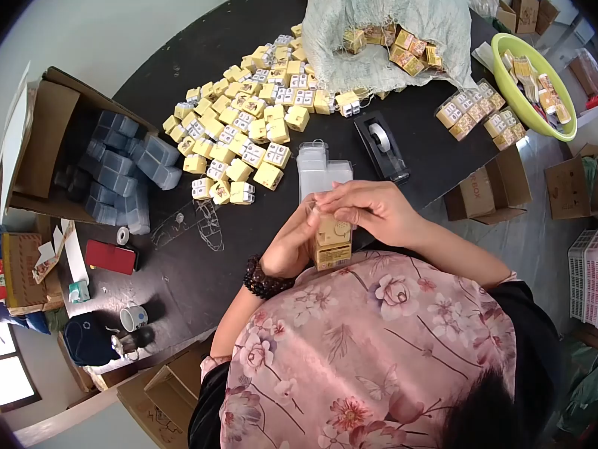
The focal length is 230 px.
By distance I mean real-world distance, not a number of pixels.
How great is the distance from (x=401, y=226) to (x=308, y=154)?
24.2cm

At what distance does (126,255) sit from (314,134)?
2.050 ft

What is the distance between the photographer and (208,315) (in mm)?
522

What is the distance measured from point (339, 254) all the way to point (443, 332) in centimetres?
17.2

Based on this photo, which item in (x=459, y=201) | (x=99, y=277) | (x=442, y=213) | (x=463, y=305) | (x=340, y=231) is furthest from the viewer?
(x=442, y=213)

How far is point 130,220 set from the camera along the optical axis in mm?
525

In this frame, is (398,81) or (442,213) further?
(442,213)

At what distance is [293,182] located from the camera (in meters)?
0.493

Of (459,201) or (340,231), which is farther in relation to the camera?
(459,201)

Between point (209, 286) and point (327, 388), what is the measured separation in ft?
1.424

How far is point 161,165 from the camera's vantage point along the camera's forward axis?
1.657ft

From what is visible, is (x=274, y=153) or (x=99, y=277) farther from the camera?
(x=99, y=277)

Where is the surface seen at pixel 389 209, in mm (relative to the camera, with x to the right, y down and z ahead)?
(101, -17, 243)

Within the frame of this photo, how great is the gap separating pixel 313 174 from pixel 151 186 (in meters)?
0.497

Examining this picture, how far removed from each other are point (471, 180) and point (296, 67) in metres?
0.784

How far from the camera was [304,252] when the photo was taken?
1.101 ft

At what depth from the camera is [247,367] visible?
21.3 centimetres

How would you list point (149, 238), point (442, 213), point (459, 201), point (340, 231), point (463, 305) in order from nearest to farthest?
point (463, 305) < point (340, 231) < point (149, 238) < point (459, 201) < point (442, 213)

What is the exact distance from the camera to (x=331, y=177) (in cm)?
41.7

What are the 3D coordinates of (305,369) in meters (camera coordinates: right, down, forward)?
(0.006, 0.140, 0.190)

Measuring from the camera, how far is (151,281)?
0.568m

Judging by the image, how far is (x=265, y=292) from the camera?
0.309m

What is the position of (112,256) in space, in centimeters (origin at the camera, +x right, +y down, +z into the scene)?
(-56.3, 9.1, 51.4)
